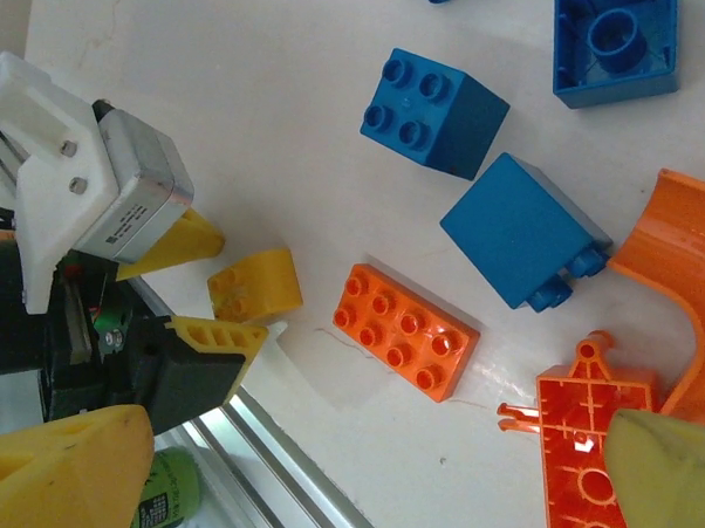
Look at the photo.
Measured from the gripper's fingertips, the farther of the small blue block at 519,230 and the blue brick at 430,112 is the blue brick.
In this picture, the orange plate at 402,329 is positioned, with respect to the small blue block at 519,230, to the left.
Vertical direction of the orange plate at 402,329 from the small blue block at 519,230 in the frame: down
